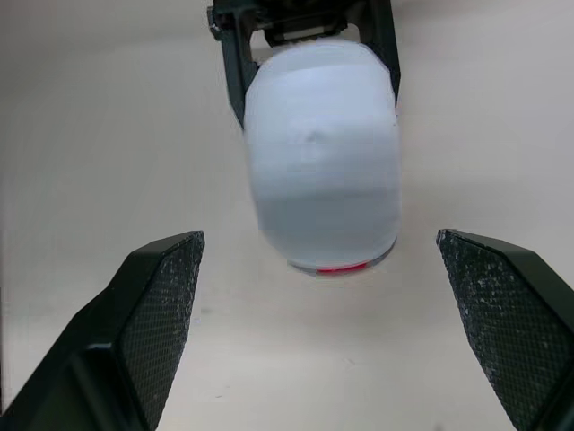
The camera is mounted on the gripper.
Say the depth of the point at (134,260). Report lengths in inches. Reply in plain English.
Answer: Along the camera's viewing axis, the point at (134,260) is 2.8 in out.
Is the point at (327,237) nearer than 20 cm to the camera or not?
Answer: Yes
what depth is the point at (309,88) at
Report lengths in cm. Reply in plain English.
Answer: From the lens, the point at (309,88) is about 11.0 cm away.
